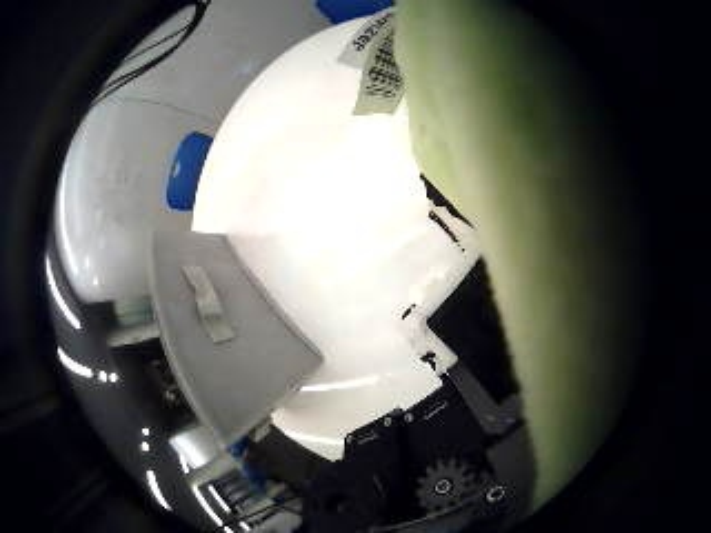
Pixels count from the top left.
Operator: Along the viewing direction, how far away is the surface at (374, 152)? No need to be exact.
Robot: 16 cm.
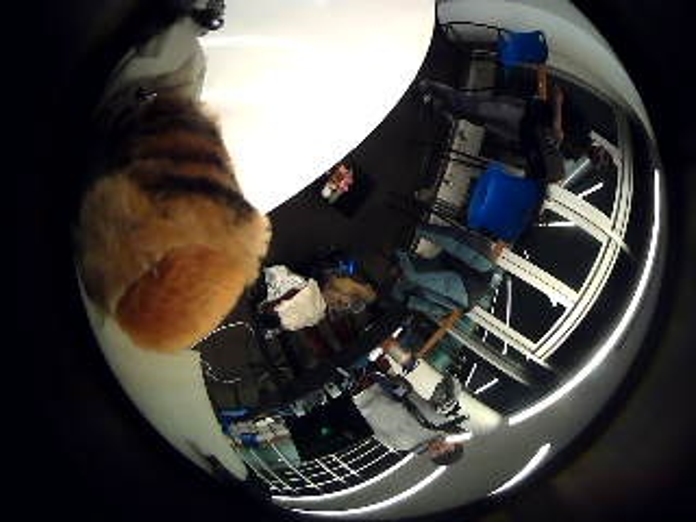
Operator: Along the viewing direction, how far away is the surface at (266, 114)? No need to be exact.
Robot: 16 cm.
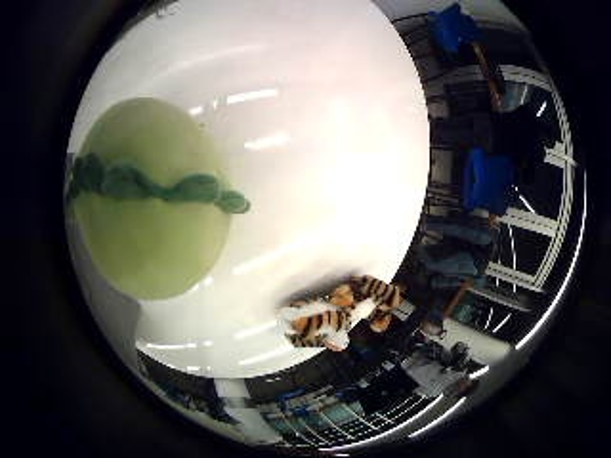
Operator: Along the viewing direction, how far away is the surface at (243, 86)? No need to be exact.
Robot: 10 cm.
